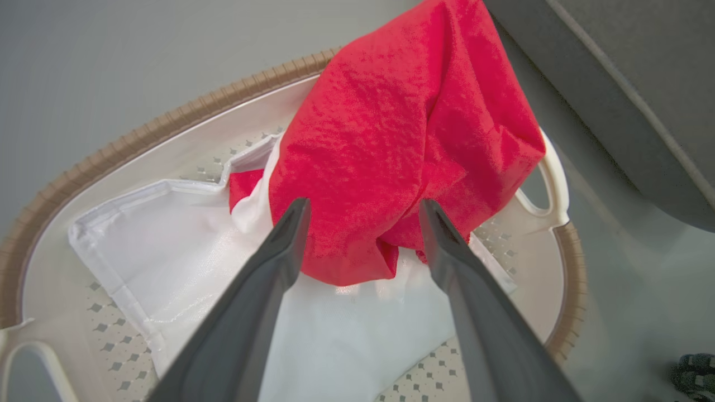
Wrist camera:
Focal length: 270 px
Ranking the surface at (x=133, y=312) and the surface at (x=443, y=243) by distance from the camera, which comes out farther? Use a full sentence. Of the surface at (x=133, y=312) and the surface at (x=443, y=243), the more distant from the viewpoint is the surface at (x=133, y=312).
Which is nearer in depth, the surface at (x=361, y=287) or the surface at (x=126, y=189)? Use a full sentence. Of the surface at (x=361, y=287) and the surface at (x=126, y=189), nearest the camera position is the surface at (x=126, y=189).
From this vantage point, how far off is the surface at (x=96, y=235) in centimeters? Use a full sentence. The surface at (x=96, y=235) lies at roughly 14.8 cm from the camera.
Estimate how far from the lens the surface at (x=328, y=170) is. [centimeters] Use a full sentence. The distance from the camera to the surface at (x=328, y=170) is 17.5 cm.
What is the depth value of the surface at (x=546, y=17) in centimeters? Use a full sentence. Relative to the camera, the surface at (x=546, y=17) sits at a depth of 29.1 cm.
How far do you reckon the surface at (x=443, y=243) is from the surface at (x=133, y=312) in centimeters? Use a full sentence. The estimated distance from the surface at (x=133, y=312) to the surface at (x=443, y=243) is 21.7 cm.
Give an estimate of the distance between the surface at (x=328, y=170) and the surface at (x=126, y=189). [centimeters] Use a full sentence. Measured in 3D, the distance from the surface at (x=328, y=170) to the surface at (x=126, y=189) is 11.9 cm.
